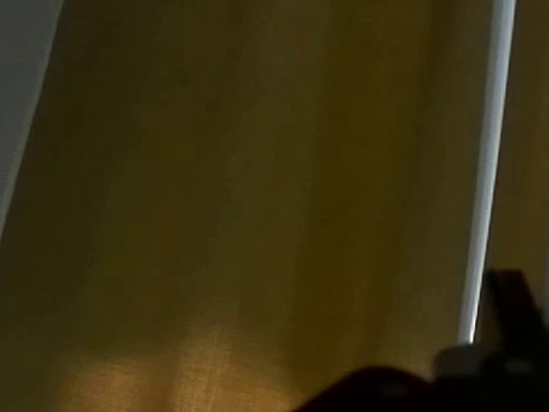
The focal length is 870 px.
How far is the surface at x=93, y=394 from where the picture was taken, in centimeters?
100.4 cm
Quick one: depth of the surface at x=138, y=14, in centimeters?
112.9 cm
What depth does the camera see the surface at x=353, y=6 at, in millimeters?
1060 mm
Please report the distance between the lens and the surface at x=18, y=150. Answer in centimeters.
117.5 cm
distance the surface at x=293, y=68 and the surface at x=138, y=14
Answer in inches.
8.7 in
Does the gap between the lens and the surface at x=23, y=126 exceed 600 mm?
yes
